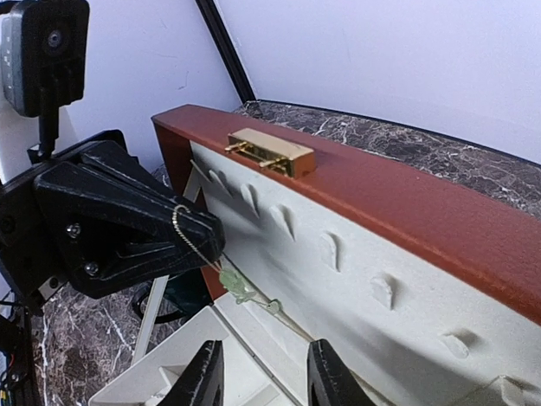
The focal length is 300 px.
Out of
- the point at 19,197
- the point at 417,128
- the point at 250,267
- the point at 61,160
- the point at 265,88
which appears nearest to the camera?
the point at 19,197

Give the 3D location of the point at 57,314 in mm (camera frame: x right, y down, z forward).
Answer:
(-366, 193, 395)

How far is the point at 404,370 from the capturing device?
0.093 meters

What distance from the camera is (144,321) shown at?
215 mm

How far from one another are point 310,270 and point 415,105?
42.2 centimetres

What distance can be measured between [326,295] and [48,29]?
0.522 ft

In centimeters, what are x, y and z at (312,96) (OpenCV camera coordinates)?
(8.9, -22.7, 60.4)

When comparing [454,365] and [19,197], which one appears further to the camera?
[19,197]

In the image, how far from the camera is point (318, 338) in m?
0.151

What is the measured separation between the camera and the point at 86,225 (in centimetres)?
11.2

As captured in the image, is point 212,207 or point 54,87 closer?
point 54,87

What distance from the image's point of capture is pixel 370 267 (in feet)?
0.289

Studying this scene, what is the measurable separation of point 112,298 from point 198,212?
37.2 cm

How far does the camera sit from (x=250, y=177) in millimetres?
130

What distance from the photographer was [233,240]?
0.629ft

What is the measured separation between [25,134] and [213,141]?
0.314 ft

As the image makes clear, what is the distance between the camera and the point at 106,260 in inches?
4.90
